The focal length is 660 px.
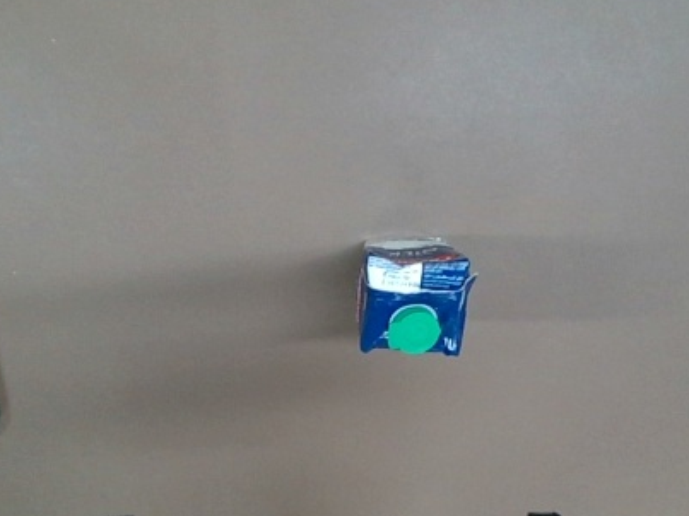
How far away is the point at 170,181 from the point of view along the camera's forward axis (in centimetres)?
62.9

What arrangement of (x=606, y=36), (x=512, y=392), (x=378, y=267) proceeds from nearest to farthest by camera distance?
(x=378, y=267), (x=606, y=36), (x=512, y=392)

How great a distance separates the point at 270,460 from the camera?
66.2 centimetres

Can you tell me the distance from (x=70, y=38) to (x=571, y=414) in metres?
0.586

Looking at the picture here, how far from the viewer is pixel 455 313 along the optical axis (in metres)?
0.426

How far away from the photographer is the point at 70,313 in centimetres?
65.7

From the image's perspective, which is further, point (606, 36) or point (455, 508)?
point (455, 508)

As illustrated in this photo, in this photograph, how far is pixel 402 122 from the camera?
0.602m

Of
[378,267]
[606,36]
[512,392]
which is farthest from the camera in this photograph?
[512,392]

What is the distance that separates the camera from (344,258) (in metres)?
0.626

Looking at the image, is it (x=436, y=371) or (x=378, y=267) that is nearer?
(x=378, y=267)

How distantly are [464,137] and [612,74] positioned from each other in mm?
141

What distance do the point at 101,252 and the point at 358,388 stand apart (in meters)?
0.280

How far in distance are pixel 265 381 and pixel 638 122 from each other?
42.3 centimetres

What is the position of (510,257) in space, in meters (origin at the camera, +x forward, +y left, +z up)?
(0.612, -0.155, 0.001)

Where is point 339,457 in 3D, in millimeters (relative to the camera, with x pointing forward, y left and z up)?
(655, 5, -199)

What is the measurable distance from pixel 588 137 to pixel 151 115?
0.399m

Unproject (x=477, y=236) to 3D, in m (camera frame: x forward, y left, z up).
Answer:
(0.611, -0.124, 0.020)

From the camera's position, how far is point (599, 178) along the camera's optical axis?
1.948 feet

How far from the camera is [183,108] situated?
2.026 feet

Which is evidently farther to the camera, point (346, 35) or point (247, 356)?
point (247, 356)

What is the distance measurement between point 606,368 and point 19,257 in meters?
0.576

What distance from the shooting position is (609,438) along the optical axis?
0.629m
